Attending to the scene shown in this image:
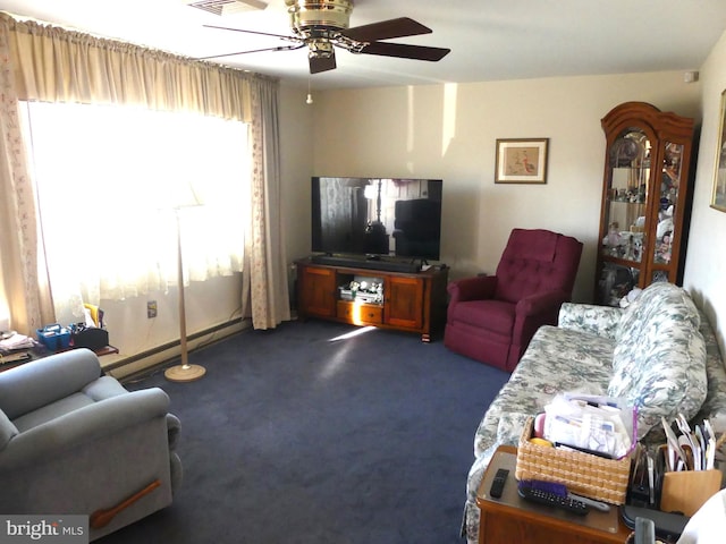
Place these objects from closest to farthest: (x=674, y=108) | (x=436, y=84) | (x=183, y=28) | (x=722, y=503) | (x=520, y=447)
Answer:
(x=722, y=503), (x=520, y=447), (x=183, y=28), (x=674, y=108), (x=436, y=84)

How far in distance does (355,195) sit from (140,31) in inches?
91.7

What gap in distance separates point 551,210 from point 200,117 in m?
3.16

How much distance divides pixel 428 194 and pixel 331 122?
154 cm

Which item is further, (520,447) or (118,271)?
(118,271)

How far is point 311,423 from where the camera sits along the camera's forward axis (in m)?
3.12

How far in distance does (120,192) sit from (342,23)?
6.76 feet

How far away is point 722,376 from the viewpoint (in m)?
2.01

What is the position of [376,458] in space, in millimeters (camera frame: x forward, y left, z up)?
(2758, -69, -989)

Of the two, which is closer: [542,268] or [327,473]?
[327,473]

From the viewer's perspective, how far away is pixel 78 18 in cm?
288

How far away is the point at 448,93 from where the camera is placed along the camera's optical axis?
4.97 m

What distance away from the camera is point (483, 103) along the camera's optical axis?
4.86m

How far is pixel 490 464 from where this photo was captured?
5.79 feet

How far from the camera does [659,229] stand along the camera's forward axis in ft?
13.1

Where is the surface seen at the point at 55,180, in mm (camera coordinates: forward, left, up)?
(3199, 1894, 561)

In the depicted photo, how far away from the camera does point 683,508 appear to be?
4.95 feet

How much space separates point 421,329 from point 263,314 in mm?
1449

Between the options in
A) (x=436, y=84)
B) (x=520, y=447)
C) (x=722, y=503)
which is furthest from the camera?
(x=436, y=84)

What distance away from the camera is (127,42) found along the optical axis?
135 inches

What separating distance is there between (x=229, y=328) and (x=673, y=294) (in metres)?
3.55

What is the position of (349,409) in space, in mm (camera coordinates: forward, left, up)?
(3297, 83, -873)

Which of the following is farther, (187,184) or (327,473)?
(187,184)
